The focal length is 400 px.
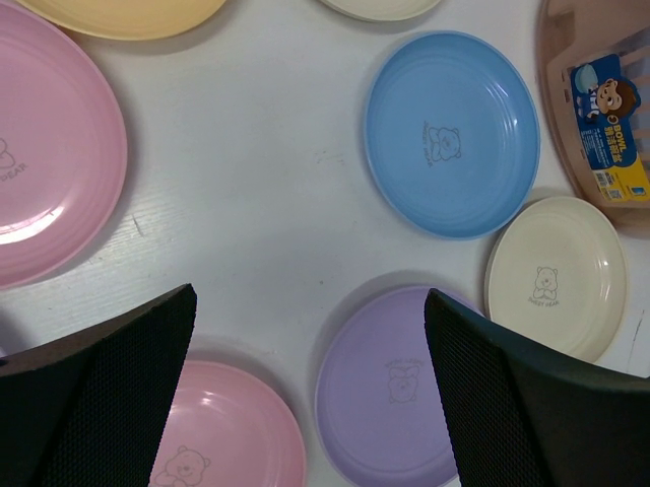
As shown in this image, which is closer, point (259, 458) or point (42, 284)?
point (42, 284)

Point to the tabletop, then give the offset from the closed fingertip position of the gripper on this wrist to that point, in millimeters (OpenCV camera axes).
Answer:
(264, 172), offset (-45, -81, 193)

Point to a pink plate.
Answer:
(51, 162)

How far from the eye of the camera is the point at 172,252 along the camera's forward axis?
321mm

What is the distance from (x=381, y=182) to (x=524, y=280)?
0.655 feet

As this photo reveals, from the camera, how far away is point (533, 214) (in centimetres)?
42.9

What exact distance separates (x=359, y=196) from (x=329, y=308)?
0.352ft

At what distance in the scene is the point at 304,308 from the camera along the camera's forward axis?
356 mm

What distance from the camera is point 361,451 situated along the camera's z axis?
37.5 centimetres

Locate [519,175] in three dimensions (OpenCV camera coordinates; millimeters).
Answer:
(204, -74, 411)

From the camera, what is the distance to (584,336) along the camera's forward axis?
1.511 feet

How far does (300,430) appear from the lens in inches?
14.07

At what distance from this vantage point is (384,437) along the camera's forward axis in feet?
1.252

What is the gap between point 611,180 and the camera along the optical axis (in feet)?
1.297

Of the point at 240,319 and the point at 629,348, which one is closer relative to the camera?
the point at 240,319

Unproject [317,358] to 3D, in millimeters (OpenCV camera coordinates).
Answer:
(-6, 102, 360)

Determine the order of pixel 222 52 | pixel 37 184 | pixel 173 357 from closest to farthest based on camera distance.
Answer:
1. pixel 173 357
2. pixel 37 184
3. pixel 222 52

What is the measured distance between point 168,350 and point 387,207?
28.7 centimetres

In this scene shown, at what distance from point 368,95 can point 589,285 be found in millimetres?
343
